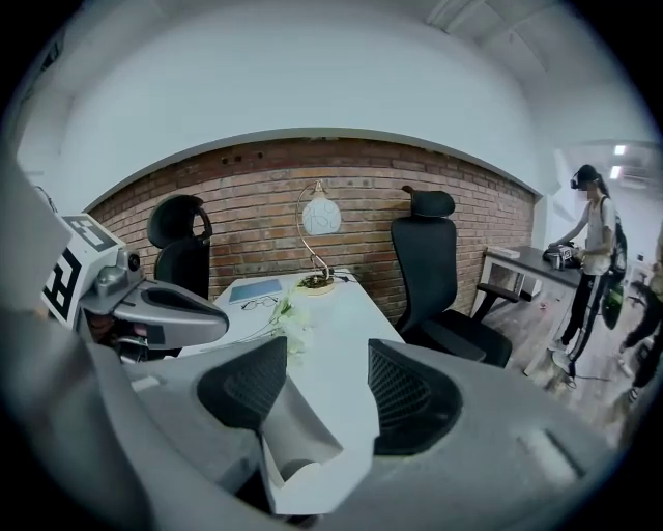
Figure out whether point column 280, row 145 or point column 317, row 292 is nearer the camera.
point column 317, row 292
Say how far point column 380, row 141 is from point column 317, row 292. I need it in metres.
0.846
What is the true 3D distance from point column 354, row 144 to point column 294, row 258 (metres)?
0.684
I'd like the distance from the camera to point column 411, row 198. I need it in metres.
0.626
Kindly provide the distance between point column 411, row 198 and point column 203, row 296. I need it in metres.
1.066
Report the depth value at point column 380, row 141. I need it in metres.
0.701
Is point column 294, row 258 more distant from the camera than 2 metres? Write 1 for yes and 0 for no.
0
